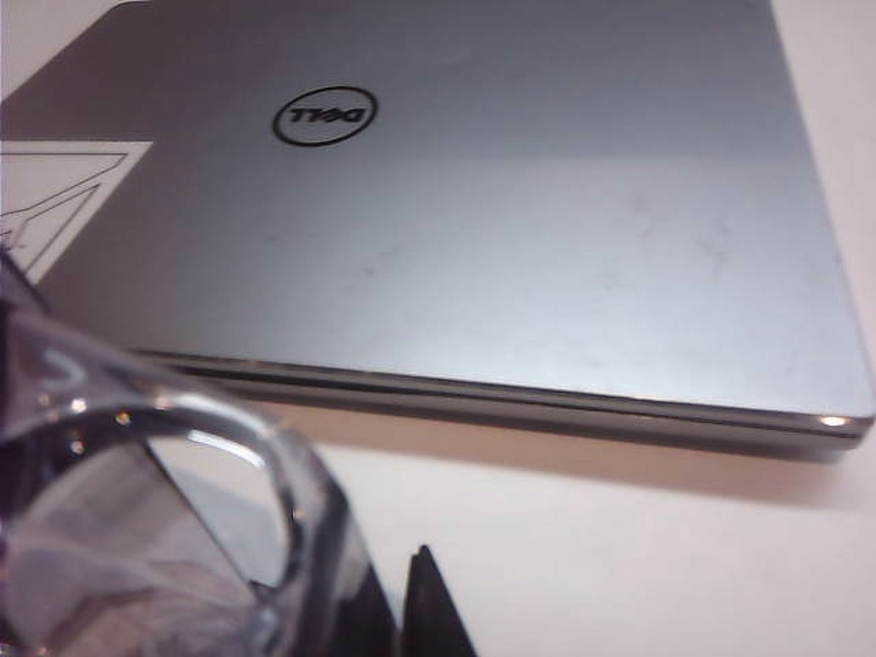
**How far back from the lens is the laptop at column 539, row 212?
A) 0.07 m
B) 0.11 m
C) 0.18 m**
C

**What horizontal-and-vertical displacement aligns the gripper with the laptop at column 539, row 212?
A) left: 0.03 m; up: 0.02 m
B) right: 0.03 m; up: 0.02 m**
B

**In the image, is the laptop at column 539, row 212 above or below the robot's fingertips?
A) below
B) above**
B

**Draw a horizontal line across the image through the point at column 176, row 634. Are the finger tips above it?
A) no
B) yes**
B

